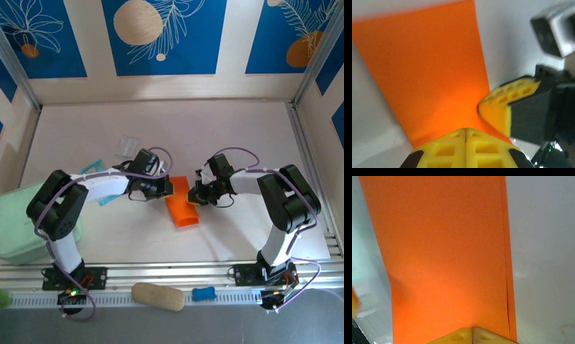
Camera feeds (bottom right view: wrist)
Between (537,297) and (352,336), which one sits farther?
(352,336)

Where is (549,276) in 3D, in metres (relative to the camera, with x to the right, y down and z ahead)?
(0.025, 0.005, 0.055)

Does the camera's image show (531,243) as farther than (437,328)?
No

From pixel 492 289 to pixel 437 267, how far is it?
3.4 centimetres

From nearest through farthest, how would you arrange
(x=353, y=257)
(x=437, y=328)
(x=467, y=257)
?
(x=467, y=257)
(x=437, y=328)
(x=353, y=257)

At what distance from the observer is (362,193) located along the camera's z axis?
149 mm

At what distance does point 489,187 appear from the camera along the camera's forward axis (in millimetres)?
61

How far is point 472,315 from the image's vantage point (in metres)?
0.088

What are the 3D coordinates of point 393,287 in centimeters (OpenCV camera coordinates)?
(-5.6, 2.2, 15.7)

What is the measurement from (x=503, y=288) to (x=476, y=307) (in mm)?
21

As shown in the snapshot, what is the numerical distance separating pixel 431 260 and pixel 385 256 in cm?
6.4

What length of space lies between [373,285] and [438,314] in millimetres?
129

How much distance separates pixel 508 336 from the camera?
7.6 cm

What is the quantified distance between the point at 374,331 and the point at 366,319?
1.29 inches

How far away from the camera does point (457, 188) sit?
7.1 cm

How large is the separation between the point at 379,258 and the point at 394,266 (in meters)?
0.032

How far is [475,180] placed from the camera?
0.064m

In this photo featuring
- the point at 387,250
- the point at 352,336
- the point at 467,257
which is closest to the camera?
the point at 467,257

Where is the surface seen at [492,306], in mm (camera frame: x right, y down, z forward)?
(12, 18, 77)

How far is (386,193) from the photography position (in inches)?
4.52

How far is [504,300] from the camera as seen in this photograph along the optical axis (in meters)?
0.071

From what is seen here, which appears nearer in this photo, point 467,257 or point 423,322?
point 467,257

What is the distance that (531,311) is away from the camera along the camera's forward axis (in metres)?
0.064
